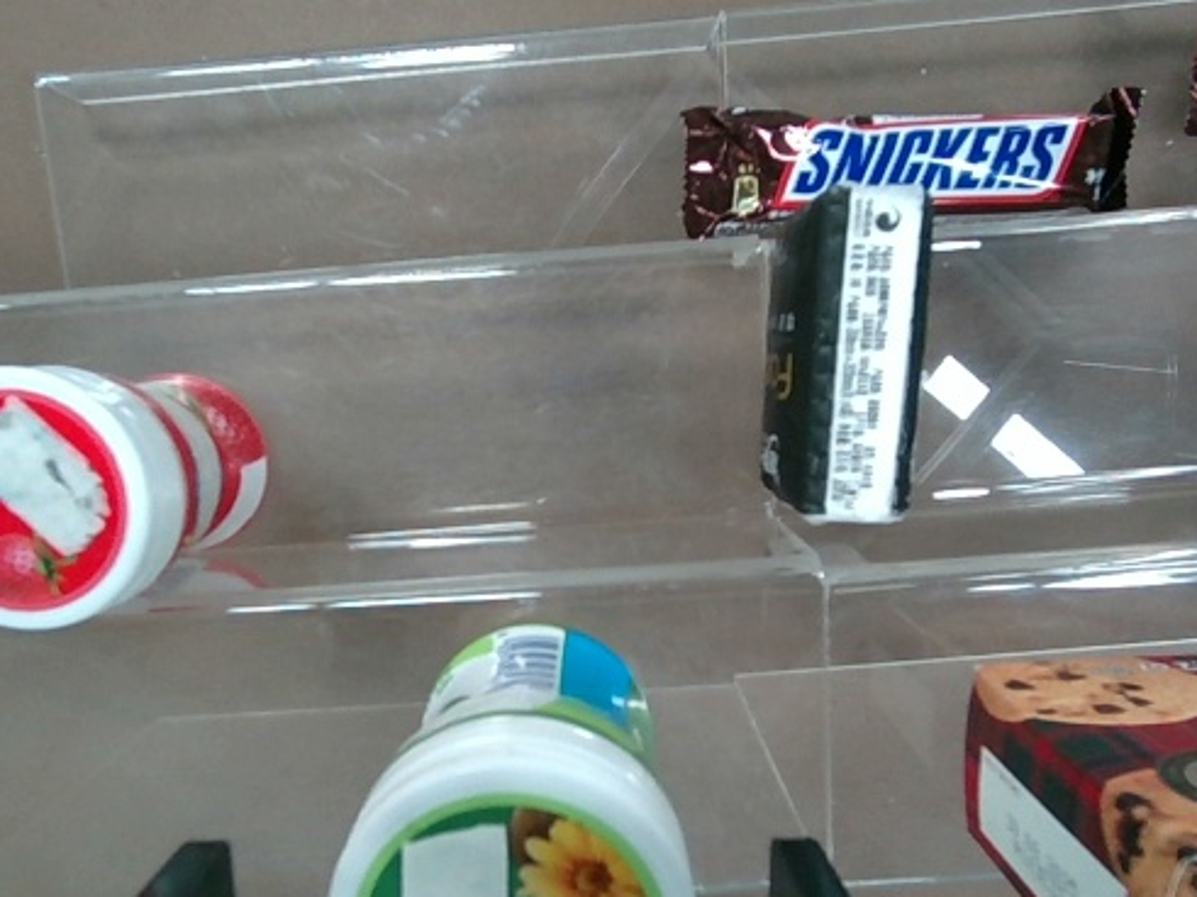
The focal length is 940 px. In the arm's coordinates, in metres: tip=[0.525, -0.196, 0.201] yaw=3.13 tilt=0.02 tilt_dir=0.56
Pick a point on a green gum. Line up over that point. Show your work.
Green gum: pixel (515, 888)
Where the gripper would land: (505, 852)
Offset right in the picture ≈ 0.003 m
Offset up in the picture ≈ 0.005 m (measured in the arm's xy plane; from this camera angle, the point appears below the landing spot)
Picture right, in the arm's axes = (cos(yaw), sin(yaw)) = (cos(3.13), sin(3.13)) = (-1.000, 0.012)
Picture up, in the arm's axes = (-sin(yaw), cos(yaw)) = (-0.012, -1.000)
Move = offset right · picture right + offset up · picture up = 0.003 · (-1.000, 0.012) + 0.005 · (-0.012, -1.000) = (-0.003, -0.005) m
Target = tip + move = (0.525, -0.196) + (-0.003, -0.005) = (0.522, -0.201) m
Distance to move = √((-0.003)² + (-0.005)²) = 0.006 m
Lined up to begin with (within 0.02 m)? 0.006 < 0.02, so yes
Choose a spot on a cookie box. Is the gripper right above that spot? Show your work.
Cookie box: pixel (1168, 847)
Where the gripper would land: (505, 852)
Offset right in the picture ≈ 0.101 m
Offset up in the picture ≈ 0.006 m
Picture right, in the arm's axes = (cos(yaw), sin(yaw)) = (cos(3.13), sin(3.13)) = (-1.000, 0.012)
Picture up, in the arm's axes = (-sin(yaw), cos(yaw)) = (-0.012, -1.000)
Move = offset right · picture right + offset up · picture up = 0.101 · (-1.000, 0.012) + 0.006 · (-0.012, -1.000) = (-0.101, -0.005) m
Target = tip + move = (0.525, -0.196) + (-0.101, -0.005) = (0.424, -0.201) m
Distance to move = √((-0.101)² + (-0.005)²) = 0.101 m
Lined up (within 0.02 m)? 0.101 ≥ 0.02, so no
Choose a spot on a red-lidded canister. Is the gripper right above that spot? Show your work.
Red-lidded canister: pixel (64, 493)
Where the gripper would land: (505, 852)
Offset right in the picture ≈ -0.091 m
Offset up in the picture ≈ 0.057 m
Picture right, in the arm's axes = (cos(yaw), sin(yaw)) = (cos(3.13), sin(3.13)) = (-1.000, 0.012)
Picture up, in the arm's axes = (-sin(yaw), cos(yaw)) = (-0.012, -1.000)
Move = offset right · picture right + offset up · picture up = -0.091 · (-1.000, 0.012) + 0.057 · (-0.012, -1.000) = (0.090, -0.058) m
Target = tip + move = (0.525, -0.196) + (0.090, -0.058) = (0.615, -0.254) m
Distance to move = √(0.090² + (-0.058)²) = 0.107 m
Lined up (within 0.02 m)? 0.107 ≥ 0.02, so no
